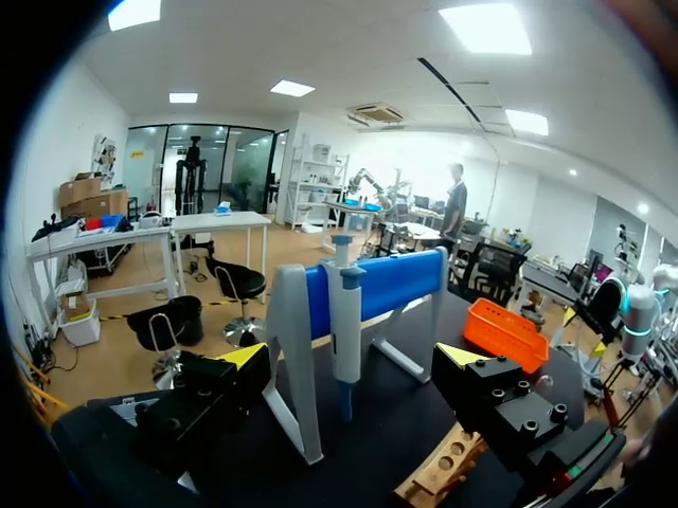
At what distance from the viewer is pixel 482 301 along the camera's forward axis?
0.64 meters

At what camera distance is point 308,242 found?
12.519 feet

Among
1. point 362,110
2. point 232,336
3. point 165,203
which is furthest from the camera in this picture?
point 165,203

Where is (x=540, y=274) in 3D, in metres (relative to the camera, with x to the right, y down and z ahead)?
(1.892, 0.097, 1.634)

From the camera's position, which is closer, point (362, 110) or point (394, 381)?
point (394, 381)

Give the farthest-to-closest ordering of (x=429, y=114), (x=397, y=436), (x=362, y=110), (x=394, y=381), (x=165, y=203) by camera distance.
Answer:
(x=165, y=203), (x=362, y=110), (x=429, y=114), (x=394, y=381), (x=397, y=436)

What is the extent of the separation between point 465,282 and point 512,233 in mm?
2700

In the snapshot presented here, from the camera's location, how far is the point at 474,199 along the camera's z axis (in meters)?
4.69

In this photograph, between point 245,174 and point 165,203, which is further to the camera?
point 245,174

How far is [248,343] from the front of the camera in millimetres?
1415

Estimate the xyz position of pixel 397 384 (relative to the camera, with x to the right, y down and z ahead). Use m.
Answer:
(0.097, 0.243, 0.403)

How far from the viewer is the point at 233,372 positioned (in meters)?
0.07

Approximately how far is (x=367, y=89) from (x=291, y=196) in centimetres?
267.0

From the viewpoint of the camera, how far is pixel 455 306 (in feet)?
2.50

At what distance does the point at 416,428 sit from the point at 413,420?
0.02 meters

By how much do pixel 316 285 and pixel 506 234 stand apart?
4.23 meters

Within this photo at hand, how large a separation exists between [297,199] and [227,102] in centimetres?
268.9

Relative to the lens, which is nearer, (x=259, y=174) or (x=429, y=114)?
(x=429, y=114)

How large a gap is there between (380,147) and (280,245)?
3883 mm

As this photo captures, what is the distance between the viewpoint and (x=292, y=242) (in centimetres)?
367.6

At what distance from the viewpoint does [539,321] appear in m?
1.68

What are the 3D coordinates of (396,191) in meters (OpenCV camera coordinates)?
(0.680, -1.073, 3.098)

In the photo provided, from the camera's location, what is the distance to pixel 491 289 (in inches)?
56.24
